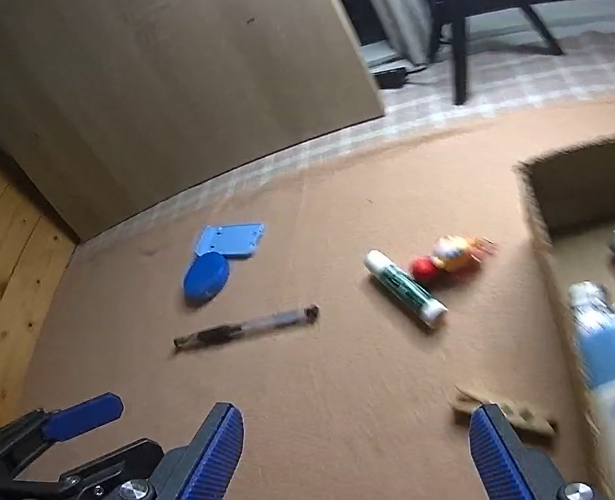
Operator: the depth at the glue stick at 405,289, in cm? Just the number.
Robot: 25.5
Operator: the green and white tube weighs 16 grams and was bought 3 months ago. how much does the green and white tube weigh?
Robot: it weighs 16 grams.
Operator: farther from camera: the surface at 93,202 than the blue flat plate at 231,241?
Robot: Yes.
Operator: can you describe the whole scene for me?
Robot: a few small things are spread out on a brown surface, including a pen-like stick, a green and white tube, a clothespin, a small red and yellow item and two flat blue pieces. there's an open cardboard box with a bottle in it on the right, and a big wooden panel at the upper left. blue-padded gripper fingers poke in along the bottom, and dark legs stand on a checkered floor at the back.
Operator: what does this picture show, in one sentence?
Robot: it shows a gripper with blue pads over a brown surface with several small objects scattered on it, next to an open cardboard box.
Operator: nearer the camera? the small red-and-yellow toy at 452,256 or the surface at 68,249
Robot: small red-and-yellow toy at 452,256
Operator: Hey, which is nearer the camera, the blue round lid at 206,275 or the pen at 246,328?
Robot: pen
